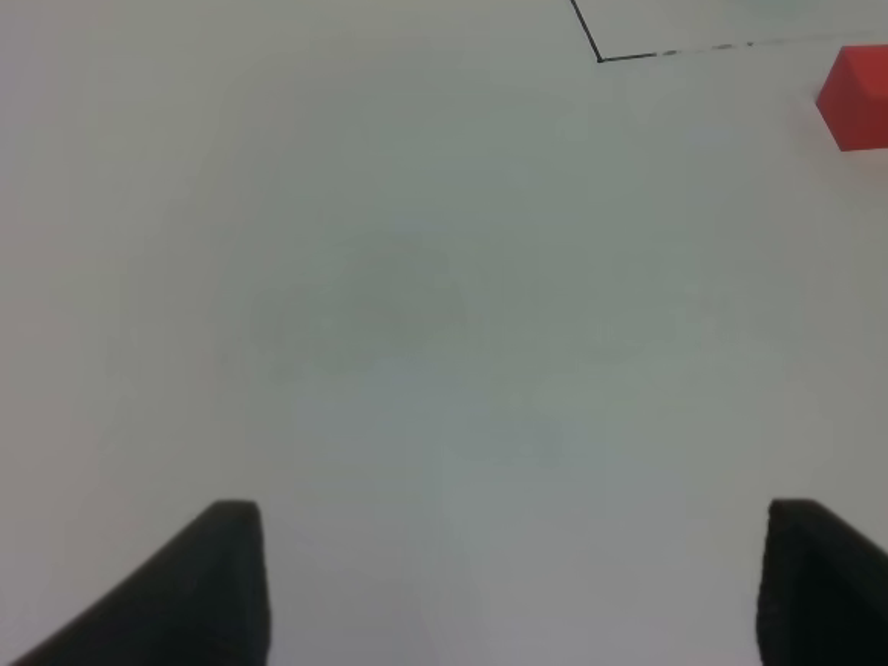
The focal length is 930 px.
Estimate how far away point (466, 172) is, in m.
0.47
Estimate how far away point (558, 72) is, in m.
0.52
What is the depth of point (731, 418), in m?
0.40
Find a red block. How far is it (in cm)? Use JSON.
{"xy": [876, 100], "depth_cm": 46.9}
